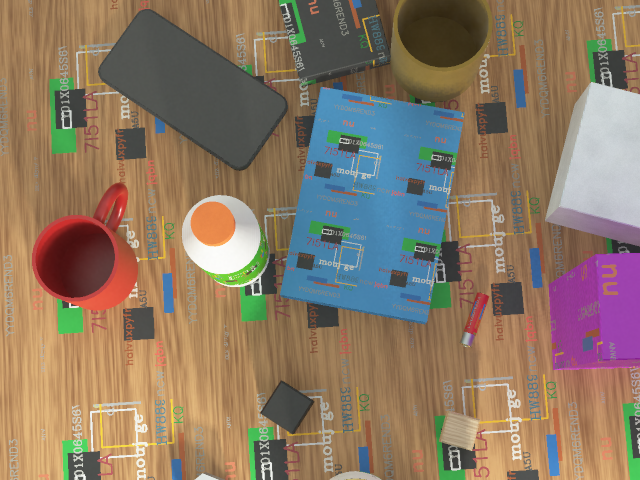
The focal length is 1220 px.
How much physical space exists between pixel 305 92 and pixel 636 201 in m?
0.286

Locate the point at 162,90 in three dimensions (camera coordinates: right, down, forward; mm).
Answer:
(-132, -125, 1015)

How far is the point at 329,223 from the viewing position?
3.217ft

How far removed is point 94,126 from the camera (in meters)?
1.021

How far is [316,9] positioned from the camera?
3.289ft

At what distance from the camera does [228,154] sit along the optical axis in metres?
1.006

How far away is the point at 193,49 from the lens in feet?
3.344

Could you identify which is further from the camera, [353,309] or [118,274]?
[353,309]

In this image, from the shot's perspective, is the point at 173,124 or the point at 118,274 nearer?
the point at 118,274

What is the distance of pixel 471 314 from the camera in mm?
981

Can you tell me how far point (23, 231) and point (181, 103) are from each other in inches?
6.65

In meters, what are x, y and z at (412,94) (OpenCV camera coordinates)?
(0.077, -0.121, 1.013)

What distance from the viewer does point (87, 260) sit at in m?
1.002

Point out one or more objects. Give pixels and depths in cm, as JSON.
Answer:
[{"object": "cube", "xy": [287, 407], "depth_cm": 95.4}, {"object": "bottle", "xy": [226, 240], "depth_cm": 84.3}]

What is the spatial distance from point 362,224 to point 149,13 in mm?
256

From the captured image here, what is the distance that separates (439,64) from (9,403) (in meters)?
0.451

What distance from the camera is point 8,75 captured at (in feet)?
3.377
